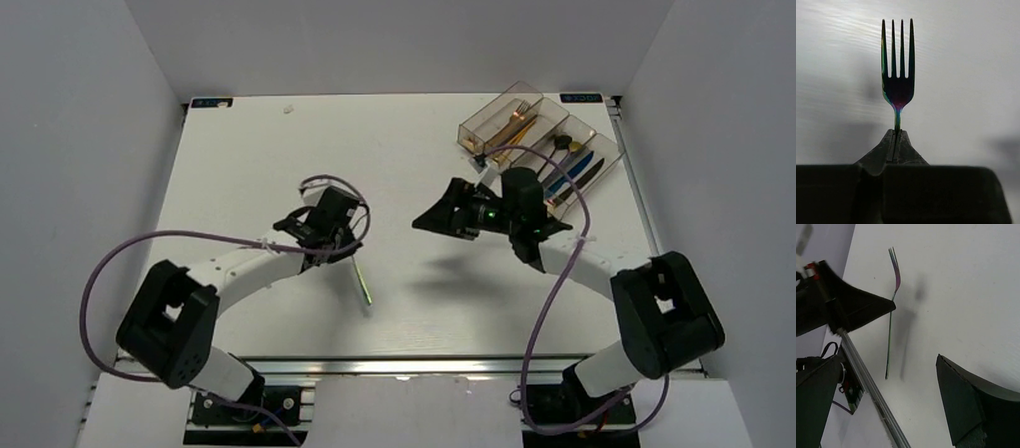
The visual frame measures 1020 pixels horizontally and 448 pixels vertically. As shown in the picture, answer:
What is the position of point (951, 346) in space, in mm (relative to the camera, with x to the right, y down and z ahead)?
(63, 15, 268)

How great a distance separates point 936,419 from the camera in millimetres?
280

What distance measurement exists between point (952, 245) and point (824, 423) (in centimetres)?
28.3

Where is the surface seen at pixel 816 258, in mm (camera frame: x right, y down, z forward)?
(-319, -272, 618)

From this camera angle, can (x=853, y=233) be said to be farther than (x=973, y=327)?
Yes

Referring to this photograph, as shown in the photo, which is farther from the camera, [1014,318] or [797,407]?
[1014,318]

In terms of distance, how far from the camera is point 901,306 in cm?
36.9

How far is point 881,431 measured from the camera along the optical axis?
1.268ft

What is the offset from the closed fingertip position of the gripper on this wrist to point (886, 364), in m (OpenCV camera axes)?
(-0.032, 0.043, 0.249)

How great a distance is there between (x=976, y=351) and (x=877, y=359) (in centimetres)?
24.9

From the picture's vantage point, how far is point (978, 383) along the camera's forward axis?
0.298 ft

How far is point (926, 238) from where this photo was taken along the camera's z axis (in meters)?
0.33

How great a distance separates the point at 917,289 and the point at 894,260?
11.1cm

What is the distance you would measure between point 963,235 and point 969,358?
0.17 meters

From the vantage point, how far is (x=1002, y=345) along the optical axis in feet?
0.70

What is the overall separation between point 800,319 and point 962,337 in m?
0.22

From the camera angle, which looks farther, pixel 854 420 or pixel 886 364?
pixel 854 420

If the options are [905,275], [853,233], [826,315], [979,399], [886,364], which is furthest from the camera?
[853,233]

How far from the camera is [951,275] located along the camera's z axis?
278 millimetres

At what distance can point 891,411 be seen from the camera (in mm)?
371

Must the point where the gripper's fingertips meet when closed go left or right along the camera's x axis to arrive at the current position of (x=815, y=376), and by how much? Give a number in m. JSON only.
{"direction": "left", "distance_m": 0.036}

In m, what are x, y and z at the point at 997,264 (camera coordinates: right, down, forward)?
(0.107, -0.085, 0.226)

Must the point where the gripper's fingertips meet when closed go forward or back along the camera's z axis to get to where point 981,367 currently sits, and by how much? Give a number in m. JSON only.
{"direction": "forward", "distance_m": 0.083}

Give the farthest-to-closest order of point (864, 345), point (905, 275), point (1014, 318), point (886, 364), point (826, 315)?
point (864, 345)
point (886, 364)
point (905, 275)
point (826, 315)
point (1014, 318)

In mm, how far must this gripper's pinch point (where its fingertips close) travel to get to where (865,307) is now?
138

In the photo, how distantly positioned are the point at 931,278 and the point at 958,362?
0.480ft

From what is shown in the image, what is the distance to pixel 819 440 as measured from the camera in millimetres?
105
